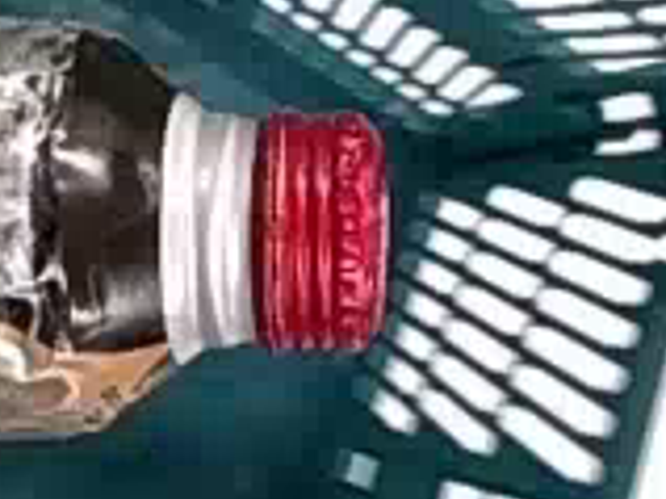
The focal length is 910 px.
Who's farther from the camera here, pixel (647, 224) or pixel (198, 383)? Pixel (198, 383).
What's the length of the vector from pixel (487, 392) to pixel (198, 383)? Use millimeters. 113 millimeters.
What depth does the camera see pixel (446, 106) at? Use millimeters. 375 millimeters.
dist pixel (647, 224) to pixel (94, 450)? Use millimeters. 214 millimeters.
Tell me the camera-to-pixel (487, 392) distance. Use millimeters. 341 millimeters.
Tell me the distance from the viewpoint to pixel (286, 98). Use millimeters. 380 millimeters.
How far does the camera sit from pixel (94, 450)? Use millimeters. 337 millimeters.
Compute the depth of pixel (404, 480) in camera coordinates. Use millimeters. 354 millimeters.
